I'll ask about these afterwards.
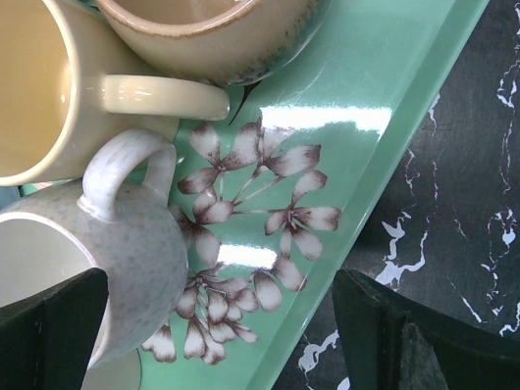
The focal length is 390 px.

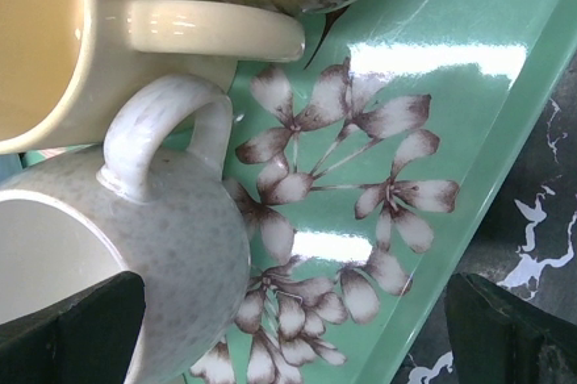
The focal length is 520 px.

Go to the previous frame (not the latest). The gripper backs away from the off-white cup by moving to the right.
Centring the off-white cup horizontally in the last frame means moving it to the right.
